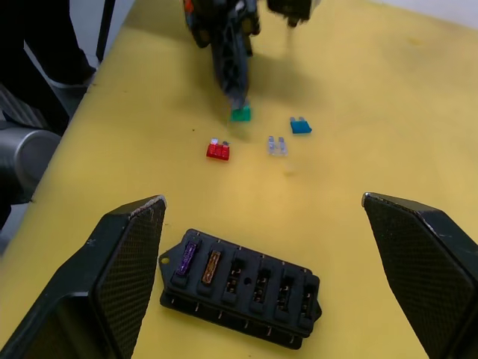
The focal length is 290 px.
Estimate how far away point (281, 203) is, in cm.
22.7
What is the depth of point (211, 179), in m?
0.225
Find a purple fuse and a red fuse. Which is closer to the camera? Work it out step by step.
Purple fuse: at (188, 254), depth ~ 16.9 cm
Red fuse: at (216, 151), depth ~ 23.3 cm
Compare the depths: 16.9 < 23.3
Closer: purple fuse
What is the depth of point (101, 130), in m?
0.224
